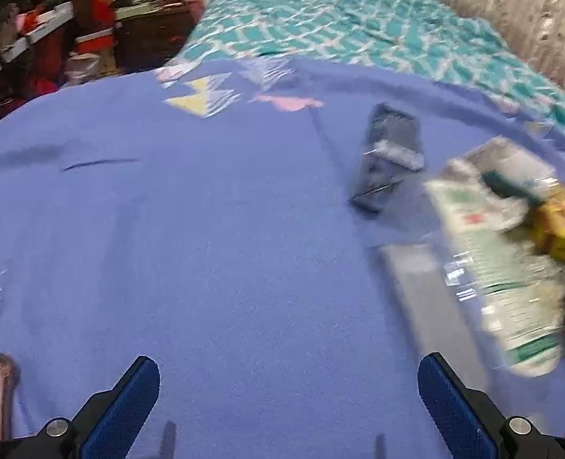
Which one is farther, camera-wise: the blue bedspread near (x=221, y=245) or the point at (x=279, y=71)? The point at (x=279, y=71).
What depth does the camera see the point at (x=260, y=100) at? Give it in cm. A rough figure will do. About 37 centimeters.
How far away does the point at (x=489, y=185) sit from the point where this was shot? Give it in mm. About 207 millimeters.
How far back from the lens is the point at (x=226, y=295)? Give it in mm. About 181 millimeters.
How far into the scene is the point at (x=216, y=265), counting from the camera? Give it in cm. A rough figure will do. About 19 centimeters.
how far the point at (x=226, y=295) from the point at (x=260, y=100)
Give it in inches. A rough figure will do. About 11 inches.
